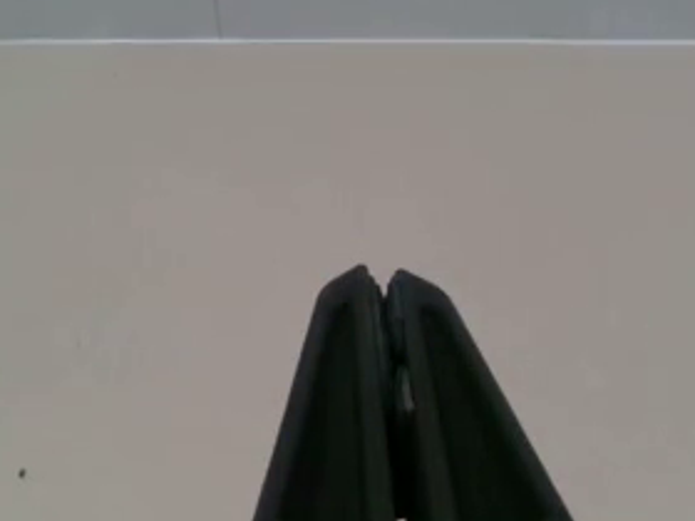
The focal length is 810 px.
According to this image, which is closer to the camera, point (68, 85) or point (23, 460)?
point (23, 460)

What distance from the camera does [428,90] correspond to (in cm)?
59.4

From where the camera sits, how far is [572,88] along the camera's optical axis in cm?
60.0

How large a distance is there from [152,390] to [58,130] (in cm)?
25.7

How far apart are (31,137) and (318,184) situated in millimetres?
204

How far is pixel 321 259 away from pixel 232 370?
92mm

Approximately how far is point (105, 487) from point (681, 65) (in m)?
0.521

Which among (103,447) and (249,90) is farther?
(249,90)

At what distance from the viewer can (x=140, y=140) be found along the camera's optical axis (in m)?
0.541

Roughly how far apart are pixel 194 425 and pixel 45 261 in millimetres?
149

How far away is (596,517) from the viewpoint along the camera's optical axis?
327 millimetres

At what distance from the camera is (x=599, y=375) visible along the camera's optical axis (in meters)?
0.383

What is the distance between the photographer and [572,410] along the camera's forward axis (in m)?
0.367

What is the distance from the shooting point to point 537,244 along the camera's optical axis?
18.00 inches

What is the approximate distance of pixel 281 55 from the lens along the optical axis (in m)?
0.638

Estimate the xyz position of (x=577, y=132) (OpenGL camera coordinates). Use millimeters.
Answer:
(152, 84, -551)

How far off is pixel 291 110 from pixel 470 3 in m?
0.292

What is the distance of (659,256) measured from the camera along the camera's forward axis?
0.452m

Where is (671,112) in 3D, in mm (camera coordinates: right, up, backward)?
(224, 102, -576)

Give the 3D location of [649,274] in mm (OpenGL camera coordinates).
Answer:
(161, -8, -441)

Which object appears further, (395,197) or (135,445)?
(395,197)
